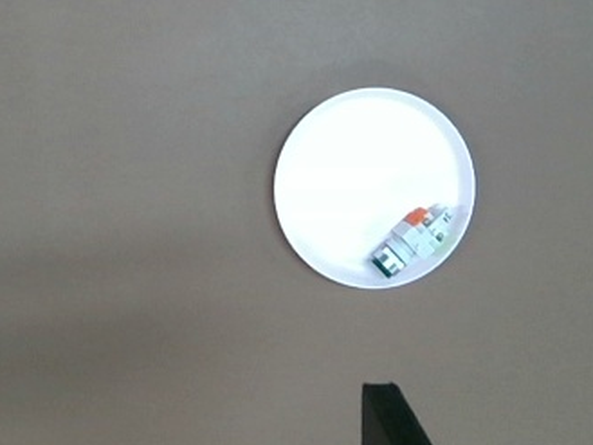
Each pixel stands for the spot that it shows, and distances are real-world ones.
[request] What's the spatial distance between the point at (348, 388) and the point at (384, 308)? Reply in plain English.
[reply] Measured in 3D, the distance from the point at (348, 388) to the point at (384, 308) is 8.3 cm.
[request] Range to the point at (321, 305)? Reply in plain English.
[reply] Judging by eye, the point at (321, 305) is 68.2 cm from the camera.
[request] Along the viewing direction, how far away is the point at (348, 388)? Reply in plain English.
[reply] The estimated depth of the point at (348, 388) from the camera is 69.7 cm.
